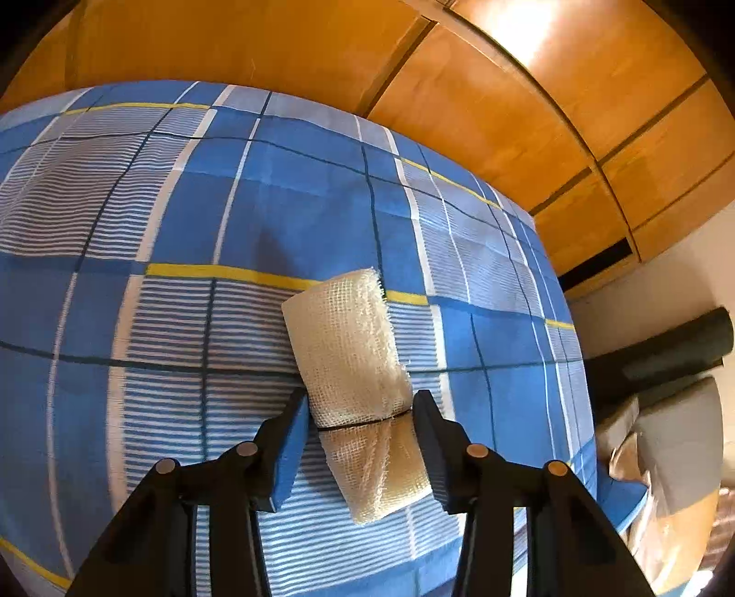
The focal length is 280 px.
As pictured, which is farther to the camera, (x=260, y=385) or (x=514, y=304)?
(x=514, y=304)

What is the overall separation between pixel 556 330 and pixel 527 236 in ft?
0.48

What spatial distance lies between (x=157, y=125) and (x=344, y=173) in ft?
0.52

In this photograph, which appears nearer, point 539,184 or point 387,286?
point 387,286

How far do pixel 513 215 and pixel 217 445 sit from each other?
427 millimetres

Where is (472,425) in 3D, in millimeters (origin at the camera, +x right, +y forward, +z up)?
(72, 165, -68)

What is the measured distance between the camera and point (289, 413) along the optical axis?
3.88 inches

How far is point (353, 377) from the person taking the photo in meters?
0.11

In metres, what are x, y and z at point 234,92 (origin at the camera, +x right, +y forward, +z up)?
(-0.119, 0.181, 0.214)

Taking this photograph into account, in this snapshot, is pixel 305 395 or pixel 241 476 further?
pixel 305 395

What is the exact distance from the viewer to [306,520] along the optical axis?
10.1cm

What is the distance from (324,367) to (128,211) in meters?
0.14

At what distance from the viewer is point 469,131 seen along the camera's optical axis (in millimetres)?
296

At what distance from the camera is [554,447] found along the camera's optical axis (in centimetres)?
20.3

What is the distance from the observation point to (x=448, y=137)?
308 millimetres

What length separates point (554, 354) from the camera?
256 mm

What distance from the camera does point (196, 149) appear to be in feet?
0.46
